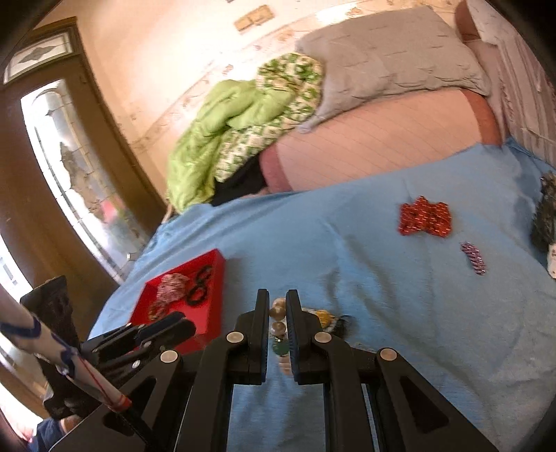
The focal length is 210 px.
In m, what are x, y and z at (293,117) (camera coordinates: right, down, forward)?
(0.058, -0.370, 0.566)

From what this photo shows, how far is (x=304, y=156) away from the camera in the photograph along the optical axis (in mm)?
595

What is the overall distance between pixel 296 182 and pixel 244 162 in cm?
21.2

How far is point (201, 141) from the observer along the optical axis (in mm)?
726

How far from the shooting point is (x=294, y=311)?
0.091m

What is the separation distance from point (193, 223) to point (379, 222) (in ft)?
1.927

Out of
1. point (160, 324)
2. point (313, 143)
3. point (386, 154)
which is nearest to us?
point (160, 324)

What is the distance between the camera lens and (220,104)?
25.65 inches

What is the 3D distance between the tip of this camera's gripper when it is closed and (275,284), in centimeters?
22.0

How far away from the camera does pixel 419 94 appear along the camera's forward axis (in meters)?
0.383

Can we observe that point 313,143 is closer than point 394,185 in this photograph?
No

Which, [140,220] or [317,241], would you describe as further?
[140,220]

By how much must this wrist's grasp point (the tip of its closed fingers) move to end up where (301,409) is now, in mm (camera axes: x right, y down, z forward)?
(26, 132, 33)

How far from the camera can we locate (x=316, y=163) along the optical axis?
58.9 cm

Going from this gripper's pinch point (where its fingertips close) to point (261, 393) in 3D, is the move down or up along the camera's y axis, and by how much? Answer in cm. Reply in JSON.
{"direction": "down", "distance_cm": 13.6}

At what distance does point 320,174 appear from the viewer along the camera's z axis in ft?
1.964

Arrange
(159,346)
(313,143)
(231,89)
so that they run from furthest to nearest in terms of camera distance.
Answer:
(231,89)
(313,143)
(159,346)

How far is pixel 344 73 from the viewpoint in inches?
17.16

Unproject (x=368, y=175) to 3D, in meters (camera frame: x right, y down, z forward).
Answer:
(0.263, -0.181, 0.537)

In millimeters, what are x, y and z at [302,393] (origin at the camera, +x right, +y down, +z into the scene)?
(30, 158, 178)

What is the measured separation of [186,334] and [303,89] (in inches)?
25.24

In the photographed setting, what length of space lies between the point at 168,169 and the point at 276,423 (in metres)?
1.039

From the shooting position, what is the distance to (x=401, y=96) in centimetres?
41.4

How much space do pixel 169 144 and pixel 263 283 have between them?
1.142 metres

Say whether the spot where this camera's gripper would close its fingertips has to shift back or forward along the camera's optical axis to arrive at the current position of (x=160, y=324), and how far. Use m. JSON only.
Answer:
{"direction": "forward", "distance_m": 0.049}

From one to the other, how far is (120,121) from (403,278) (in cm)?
162.6

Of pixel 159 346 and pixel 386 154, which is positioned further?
pixel 386 154
